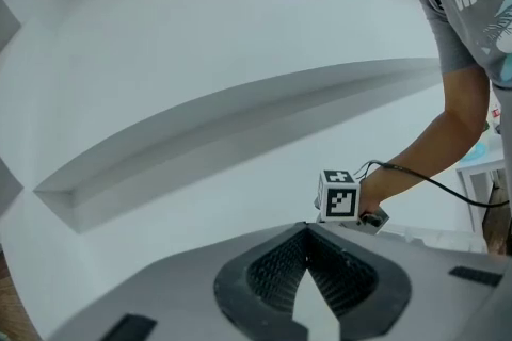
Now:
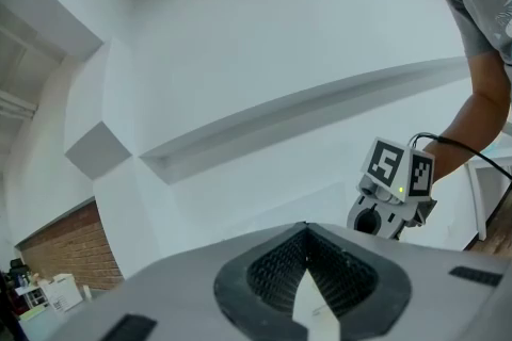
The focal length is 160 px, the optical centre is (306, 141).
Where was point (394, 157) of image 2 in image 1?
moved
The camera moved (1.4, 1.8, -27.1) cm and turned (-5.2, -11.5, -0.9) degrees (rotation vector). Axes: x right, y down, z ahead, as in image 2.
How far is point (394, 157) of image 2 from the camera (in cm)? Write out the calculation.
Same point in image 1: it moved, so can't triangulate
Estimated depth ≈ 18.9 cm
